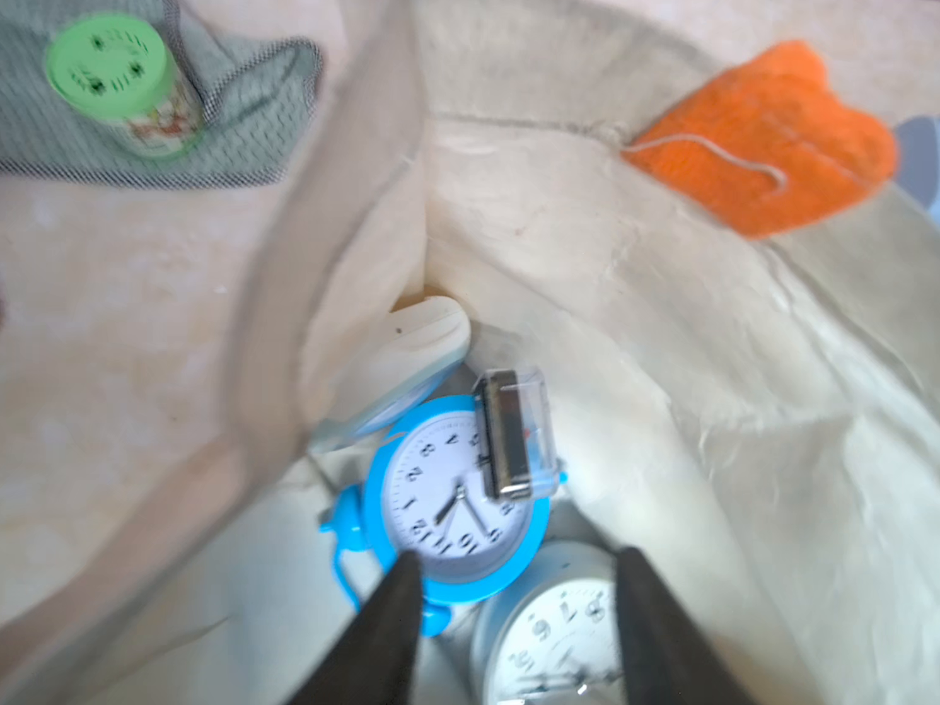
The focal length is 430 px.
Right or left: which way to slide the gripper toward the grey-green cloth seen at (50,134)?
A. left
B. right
A.
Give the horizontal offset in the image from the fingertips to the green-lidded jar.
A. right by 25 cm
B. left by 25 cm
B.
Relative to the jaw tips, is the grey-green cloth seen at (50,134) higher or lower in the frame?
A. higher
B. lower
A.
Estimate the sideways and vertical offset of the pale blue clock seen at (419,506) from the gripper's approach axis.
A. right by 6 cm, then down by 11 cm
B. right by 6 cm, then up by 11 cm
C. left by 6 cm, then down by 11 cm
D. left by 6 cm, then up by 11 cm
C.
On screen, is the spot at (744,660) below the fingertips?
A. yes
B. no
A.
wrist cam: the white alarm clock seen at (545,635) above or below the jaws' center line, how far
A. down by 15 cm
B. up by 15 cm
A.
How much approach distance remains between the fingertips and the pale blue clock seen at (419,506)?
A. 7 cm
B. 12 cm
B.
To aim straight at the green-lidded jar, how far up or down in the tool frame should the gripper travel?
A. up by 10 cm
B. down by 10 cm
A.
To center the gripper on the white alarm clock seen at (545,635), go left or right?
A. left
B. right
B.
